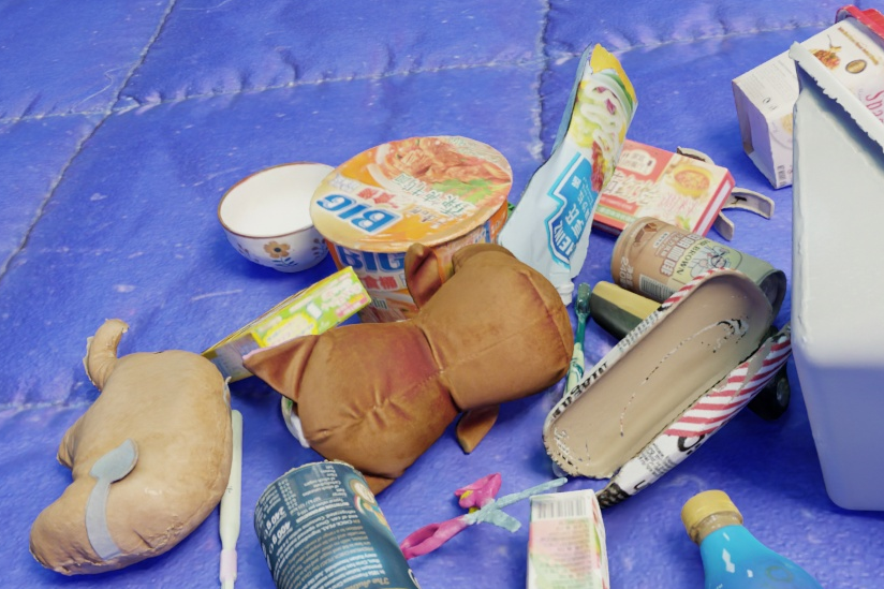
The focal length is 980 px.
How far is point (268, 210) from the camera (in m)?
0.822
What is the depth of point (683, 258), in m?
0.684
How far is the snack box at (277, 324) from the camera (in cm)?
71.2
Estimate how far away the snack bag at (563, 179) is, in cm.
74.6
